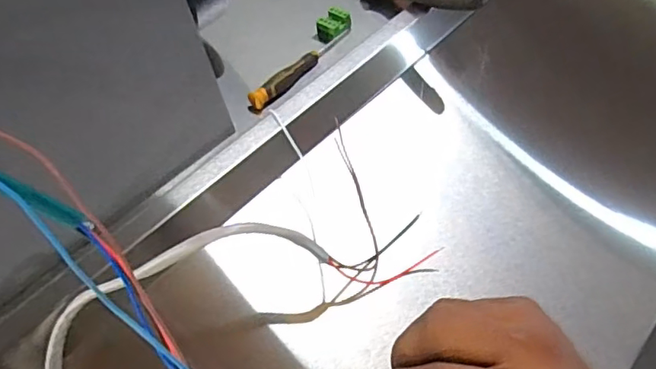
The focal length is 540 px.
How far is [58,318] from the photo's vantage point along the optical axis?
0.378 metres

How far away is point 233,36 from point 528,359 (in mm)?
828

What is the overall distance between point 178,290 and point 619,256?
16.23 inches

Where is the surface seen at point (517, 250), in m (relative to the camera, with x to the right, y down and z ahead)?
(0.178, 0.062, 0.488)

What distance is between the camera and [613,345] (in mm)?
466

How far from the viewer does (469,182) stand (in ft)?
1.645

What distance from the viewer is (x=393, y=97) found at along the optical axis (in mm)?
615

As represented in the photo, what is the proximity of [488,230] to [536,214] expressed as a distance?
0.054 metres

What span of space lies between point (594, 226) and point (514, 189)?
86mm

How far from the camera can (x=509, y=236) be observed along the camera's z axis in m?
0.491

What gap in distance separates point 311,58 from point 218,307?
24.3cm

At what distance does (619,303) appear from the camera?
480 mm

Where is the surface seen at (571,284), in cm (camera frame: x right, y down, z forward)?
(22.8, 9.4, 48.3)

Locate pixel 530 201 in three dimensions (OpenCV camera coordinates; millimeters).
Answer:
(197, 16, 503)

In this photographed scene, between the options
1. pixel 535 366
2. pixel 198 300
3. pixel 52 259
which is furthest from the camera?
pixel 198 300

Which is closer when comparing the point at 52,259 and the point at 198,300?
the point at 52,259

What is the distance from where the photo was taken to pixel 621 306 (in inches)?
18.86

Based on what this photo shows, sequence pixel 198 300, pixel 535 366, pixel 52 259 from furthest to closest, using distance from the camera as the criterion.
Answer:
pixel 198 300 → pixel 52 259 → pixel 535 366

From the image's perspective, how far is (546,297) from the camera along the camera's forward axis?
0.475 m

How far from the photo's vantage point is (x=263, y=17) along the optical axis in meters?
0.951

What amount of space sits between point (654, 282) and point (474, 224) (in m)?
0.185
